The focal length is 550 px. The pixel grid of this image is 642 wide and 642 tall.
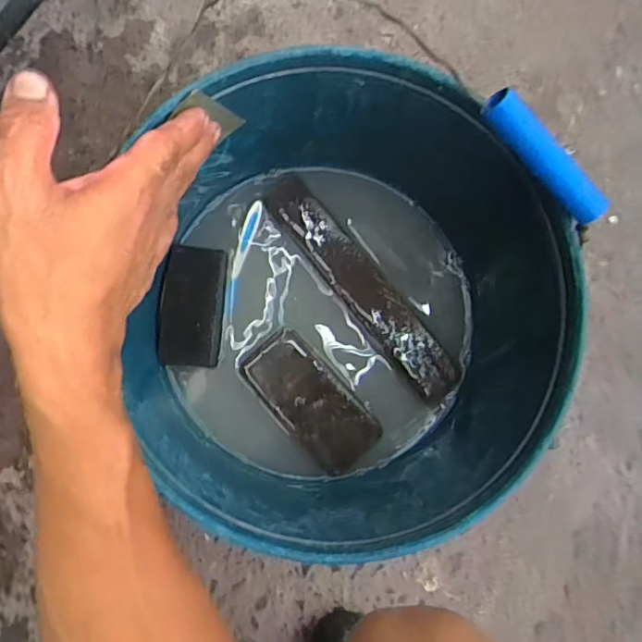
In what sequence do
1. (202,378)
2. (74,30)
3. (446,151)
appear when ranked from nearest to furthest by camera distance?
(446,151)
(202,378)
(74,30)

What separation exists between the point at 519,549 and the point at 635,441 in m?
0.197

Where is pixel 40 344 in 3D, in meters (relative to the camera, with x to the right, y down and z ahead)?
(-0.125, 0.011, 0.244)

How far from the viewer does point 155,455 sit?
0.328m

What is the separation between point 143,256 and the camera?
0.960 ft

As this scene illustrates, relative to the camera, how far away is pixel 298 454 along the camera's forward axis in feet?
1.515

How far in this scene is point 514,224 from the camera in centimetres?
38.3

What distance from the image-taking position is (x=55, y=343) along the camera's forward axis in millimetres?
247

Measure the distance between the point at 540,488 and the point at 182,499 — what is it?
19.76 inches

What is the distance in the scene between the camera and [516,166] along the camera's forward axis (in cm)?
35.9

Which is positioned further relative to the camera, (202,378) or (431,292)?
(431,292)

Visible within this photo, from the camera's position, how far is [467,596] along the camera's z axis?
0.636 m

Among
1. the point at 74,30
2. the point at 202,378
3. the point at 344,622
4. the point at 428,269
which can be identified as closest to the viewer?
the point at 202,378

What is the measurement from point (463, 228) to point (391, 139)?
9.3 cm

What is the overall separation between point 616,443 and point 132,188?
65.6cm

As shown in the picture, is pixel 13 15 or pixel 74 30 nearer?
pixel 13 15

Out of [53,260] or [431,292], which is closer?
[53,260]

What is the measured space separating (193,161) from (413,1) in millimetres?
518

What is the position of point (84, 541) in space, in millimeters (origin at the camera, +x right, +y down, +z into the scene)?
(-111, 104, 258)

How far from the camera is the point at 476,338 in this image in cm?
46.7

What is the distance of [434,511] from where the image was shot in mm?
342

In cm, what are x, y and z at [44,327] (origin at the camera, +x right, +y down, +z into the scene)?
(-12.3, 0.3, 24.4)

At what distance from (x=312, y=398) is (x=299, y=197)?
176 millimetres
